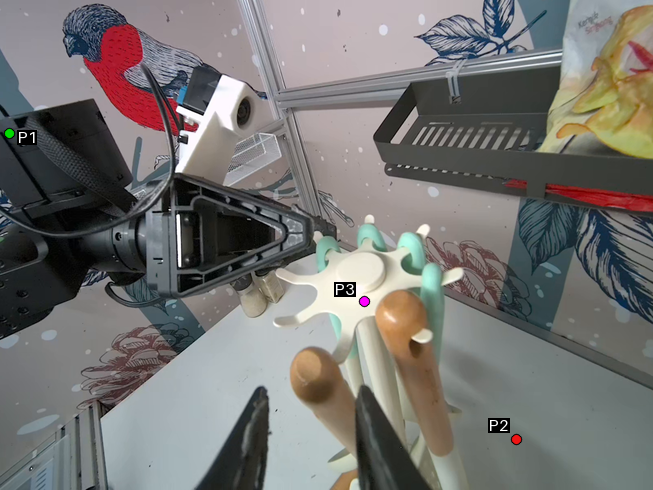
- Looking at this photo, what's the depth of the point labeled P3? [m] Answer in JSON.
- {"result_m": 0.143}
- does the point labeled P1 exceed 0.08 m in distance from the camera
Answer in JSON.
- {"result": true}
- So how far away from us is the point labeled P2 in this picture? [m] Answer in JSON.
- {"result_m": 0.419}
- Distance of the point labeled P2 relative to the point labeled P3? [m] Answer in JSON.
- {"result_m": 0.441}
